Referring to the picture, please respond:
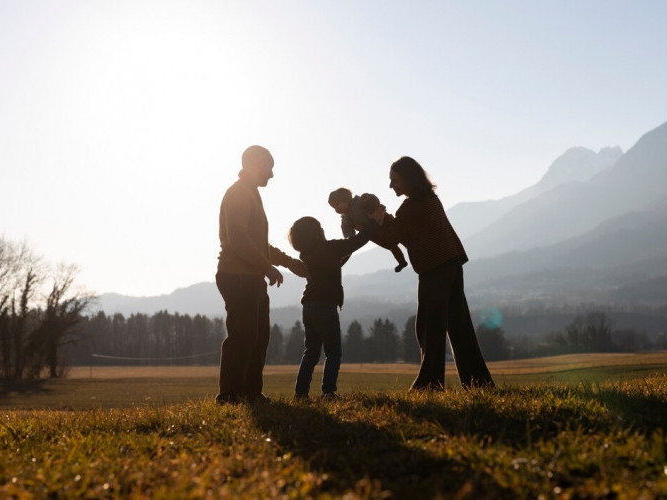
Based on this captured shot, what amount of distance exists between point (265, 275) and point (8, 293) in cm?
6128

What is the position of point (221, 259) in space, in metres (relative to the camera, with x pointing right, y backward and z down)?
(-1.40, -7.32, 0.12)

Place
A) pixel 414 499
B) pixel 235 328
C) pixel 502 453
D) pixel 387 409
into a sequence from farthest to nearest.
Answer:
pixel 235 328 → pixel 387 409 → pixel 502 453 → pixel 414 499

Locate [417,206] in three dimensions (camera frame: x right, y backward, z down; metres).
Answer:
(1.04, -7.21, -0.54)

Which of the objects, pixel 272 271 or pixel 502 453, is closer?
pixel 502 453

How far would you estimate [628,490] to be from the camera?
9.23 ft

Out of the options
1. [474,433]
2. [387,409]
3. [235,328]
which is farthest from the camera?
[235,328]

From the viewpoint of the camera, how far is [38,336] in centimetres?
6732

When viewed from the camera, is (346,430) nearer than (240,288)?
Yes

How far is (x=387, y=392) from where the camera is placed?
700 cm

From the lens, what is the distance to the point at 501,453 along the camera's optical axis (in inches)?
136

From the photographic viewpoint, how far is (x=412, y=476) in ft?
10.7

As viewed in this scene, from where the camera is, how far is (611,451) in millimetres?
3408

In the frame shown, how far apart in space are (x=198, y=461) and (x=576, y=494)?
2.33 m

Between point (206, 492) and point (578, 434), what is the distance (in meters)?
2.42

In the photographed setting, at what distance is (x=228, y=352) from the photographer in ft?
23.4

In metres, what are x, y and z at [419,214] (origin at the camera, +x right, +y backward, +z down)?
(1.06, -7.18, -0.44)

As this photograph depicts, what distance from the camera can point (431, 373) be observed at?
7130 millimetres

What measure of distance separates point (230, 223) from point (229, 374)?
6.09 ft

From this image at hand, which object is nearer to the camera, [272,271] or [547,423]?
[547,423]

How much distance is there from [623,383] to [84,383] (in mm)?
67576

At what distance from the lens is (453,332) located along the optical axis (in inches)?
284

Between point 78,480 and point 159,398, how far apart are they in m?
36.8
